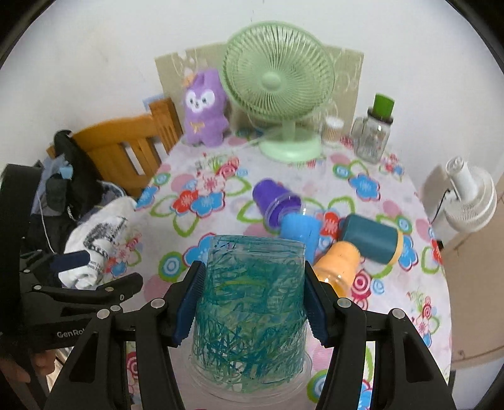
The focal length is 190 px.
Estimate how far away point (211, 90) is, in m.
0.430
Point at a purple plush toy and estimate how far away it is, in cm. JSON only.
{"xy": [205, 123], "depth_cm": 47.2}
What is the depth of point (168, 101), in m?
0.485
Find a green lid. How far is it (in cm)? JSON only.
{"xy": [384, 104], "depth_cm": 32.0}
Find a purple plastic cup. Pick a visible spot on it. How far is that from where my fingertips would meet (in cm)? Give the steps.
Where the fingertips would meet: pixel (252, 269), depth ≈ 12.9 cm
Purple plastic cup: pixel (275, 201), depth ≈ 29.5 cm
Forward = object depth − fingertip depth = 29.5 − 12.9 = 16.6 cm
Right of the fingertips ≈ 3.7 cm
Down from the fingertips ≈ -5.8 cm
Total distance = √(forward² + right² + down²) = √(16.6² + 3.7² + (-5.8)²) = 18.0 cm
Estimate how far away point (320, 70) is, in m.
0.242
